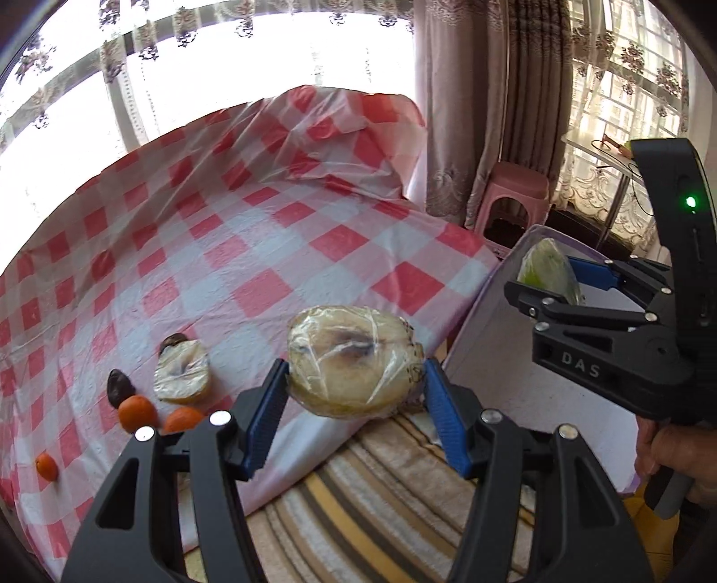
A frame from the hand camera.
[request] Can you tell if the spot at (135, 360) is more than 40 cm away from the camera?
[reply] no
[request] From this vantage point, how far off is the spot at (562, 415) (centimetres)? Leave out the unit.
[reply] 25.4
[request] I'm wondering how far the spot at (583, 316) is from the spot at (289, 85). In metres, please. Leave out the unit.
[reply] 0.825
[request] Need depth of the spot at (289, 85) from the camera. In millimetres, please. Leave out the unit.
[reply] 590
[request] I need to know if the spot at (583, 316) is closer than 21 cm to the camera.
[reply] yes
